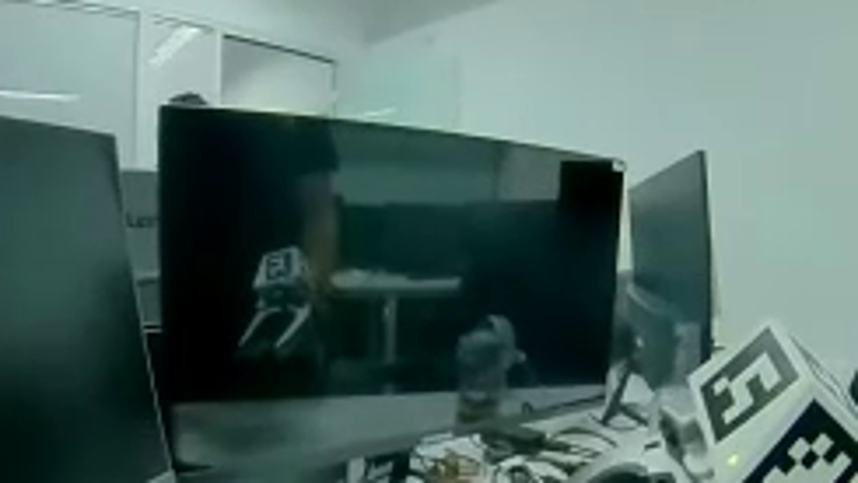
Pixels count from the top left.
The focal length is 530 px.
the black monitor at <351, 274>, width ~361 millimetres
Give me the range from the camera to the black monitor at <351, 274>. ~543 millimetres
